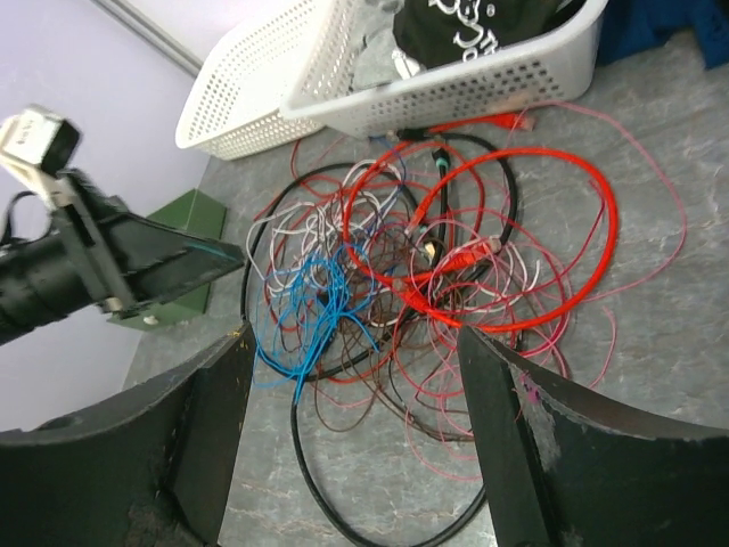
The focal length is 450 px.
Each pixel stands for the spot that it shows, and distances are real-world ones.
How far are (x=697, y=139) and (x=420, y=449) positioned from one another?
0.31 m

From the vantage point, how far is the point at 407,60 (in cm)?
43.1

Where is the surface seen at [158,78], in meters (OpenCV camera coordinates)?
(-0.394, -0.380, 0.854)

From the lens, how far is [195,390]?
95mm

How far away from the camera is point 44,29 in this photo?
720mm

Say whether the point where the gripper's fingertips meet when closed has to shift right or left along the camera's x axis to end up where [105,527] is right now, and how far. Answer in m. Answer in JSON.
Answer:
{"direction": "left", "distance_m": 0.036}

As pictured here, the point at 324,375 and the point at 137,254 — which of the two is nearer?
the point at 137,254

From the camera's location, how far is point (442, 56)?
383 mm

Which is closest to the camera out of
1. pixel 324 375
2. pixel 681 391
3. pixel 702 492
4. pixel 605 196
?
pixel 702 492

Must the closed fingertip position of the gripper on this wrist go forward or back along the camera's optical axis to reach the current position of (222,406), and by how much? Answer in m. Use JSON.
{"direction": "back", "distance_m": 0.036}

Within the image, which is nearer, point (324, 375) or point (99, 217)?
point (99, 217)

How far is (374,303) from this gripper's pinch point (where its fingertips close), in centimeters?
29.4

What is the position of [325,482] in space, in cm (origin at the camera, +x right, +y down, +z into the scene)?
(-3.5, 19.2, 41.0)

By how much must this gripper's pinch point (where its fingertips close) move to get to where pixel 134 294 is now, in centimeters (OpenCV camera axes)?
(-14.9, -0.8, 14.4)

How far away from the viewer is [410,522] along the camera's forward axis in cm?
34.6

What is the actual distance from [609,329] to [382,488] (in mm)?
220

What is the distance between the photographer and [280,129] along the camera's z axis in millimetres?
627

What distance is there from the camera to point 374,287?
0.45 meters

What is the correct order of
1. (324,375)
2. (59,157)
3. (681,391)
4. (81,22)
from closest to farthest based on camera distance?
1. (681,391)
2. (59,157)
3. (324,375)
4. (81,22)

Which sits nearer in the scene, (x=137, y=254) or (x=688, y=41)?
(x=137, y=254)

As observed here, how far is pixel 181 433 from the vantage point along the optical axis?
0.289 ft

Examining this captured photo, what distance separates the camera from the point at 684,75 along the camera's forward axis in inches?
13.39

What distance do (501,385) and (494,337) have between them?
26.0 centimetres

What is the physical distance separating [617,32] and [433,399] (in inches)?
13.44

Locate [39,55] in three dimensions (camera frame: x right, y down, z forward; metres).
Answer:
(-0.524, -0.355, 0.714)

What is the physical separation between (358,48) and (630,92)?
312 mm

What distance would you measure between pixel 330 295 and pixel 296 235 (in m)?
0.14
